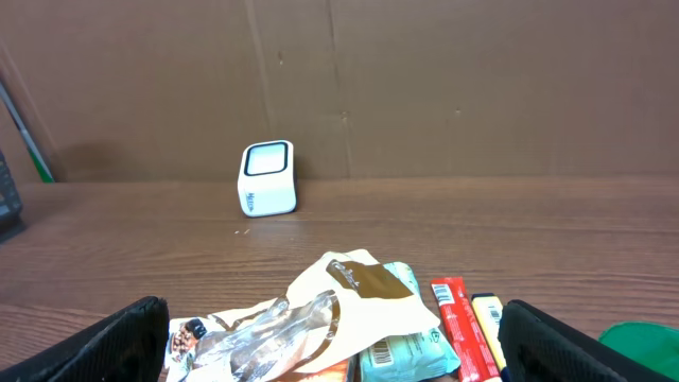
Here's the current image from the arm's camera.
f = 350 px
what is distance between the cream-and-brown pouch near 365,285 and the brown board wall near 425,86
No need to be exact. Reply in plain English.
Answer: The Euclidean distance from the cream-and-brown pouch near 365,285 to the brown board wall near 425,86 measures 38 centimeters.
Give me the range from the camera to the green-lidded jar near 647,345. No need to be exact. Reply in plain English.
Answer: The estimated depth of the green-lidded jar near 647,345 from the camera is 18 centimeters.
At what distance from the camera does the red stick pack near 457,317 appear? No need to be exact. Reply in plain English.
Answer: The estimated depth of the red stick pack near 457,317 from the camera is 31 centimeters.
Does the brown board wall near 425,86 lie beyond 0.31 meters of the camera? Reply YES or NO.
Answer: YES
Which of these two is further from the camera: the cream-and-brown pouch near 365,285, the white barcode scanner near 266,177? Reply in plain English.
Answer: Of the cream-and-brown pouch near 365,285 and the white barcode scanner near 266,177, the more distant from the viewpoint is the white barcode scanner.
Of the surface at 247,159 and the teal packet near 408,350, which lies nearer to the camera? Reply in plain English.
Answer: Comparing the surface at 247,159 and the teal packet near 408,350, the smaller distance from the camera belongs to the teal packet near 408,350.
